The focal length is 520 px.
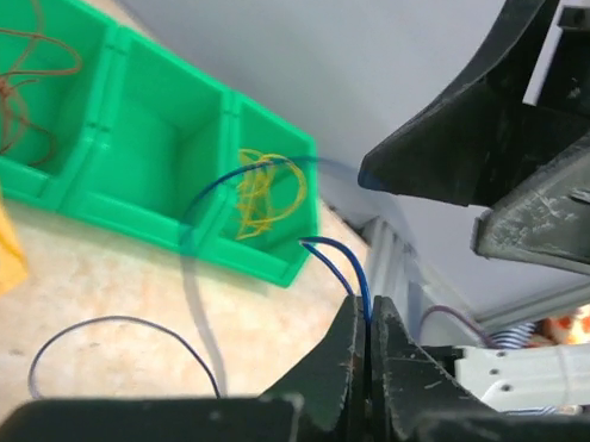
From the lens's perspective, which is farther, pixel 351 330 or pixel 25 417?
pixel 351 330

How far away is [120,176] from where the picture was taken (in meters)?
0.522

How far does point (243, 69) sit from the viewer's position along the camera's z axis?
71.1 cm

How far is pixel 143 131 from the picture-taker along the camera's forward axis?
0.564m

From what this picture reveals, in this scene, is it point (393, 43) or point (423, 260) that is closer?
point (393, 43)

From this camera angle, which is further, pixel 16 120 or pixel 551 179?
pixel 16 120

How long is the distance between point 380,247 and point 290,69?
0.953 feet

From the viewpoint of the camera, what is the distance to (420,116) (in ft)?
0.634

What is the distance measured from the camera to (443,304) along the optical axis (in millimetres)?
836

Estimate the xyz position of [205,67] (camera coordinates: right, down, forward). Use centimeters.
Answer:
(-11.7, -20.6, 72.3)

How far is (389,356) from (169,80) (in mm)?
500

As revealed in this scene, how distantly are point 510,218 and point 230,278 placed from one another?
45.0 cm

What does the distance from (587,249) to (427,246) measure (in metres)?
0.686

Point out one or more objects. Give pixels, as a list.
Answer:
- thin blue cable [360,272]

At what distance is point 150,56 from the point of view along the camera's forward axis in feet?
1.698

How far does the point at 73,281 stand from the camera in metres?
0.453

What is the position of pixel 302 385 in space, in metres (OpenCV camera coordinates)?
(0.001, 0.026, 0.082)

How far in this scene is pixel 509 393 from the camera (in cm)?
46.8
